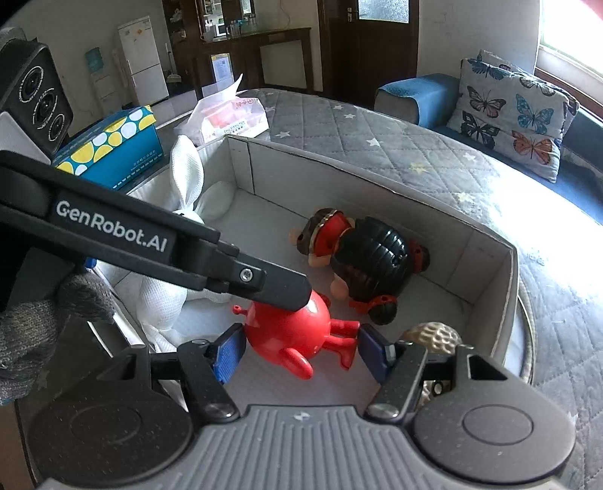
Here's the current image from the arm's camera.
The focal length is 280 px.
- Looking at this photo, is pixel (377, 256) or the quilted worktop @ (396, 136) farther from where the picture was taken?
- the quilted worktop @ (396, 136)
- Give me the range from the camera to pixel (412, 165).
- 326 mm
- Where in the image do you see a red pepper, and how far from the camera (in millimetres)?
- can't see any red pepper
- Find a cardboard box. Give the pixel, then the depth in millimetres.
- (377, 176), 196 mm
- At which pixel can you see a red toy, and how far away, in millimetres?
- (297, 332), 123 mm
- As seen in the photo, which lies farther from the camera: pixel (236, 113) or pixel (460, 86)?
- pixel (460, 86)
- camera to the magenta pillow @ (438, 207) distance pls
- magenta pillow not visible
